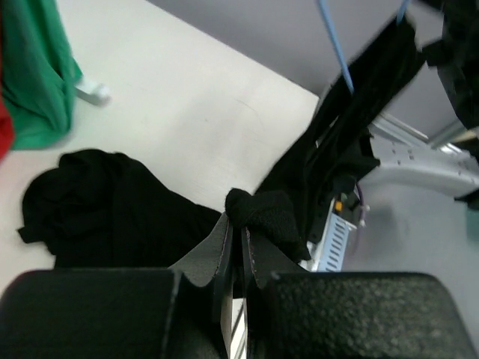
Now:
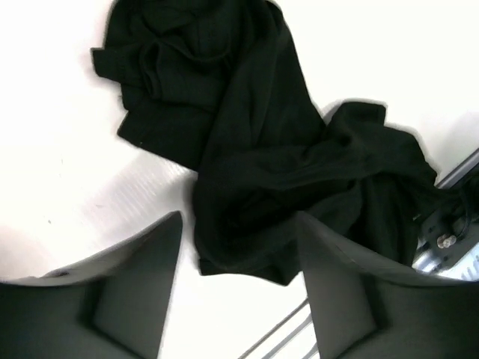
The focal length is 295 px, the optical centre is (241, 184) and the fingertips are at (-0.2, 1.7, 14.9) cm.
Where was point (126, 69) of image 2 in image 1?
[43, 230]
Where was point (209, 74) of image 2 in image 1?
[98, 208]
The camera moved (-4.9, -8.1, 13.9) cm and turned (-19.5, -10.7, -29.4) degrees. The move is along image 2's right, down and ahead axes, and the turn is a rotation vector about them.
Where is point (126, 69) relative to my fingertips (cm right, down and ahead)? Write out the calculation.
Match in image 1: (43, 230)
Lens distortion: small
Without the rotation = (43, 230) rotated by (19.5, 10.7, 29.4) degrees = (132, 47)
Shift in y = 47 − 69 = -22 px
Pixels from centre = 47 − 184 = -137 px
Depth = (focal length × move down − pixels from centre × move ahead) / shift = (295 × (-8.1) − (-137) × 13.9) / (-22) = (-2389.5 − (-1904.3)) / (-22) = -485.2 / (-22) = 22.1 cm
Right of the camera = (x − centre x) × depth / focal length = (126 − 241) × 22.1 / 295 = -8.6 cm
Down from the camera = (y − centre y) × depth / focal length = (69 − 184) × 22.1 / 295 = -8.6 cm
Offset = (right, down, depth) − fingertips = (-8.6, -8.6, 22.1) − (-0.2, 1.7, 14.9) = (-8.4, -10.3, 7.2) cm
Would the fingertips close on that exact spot? no
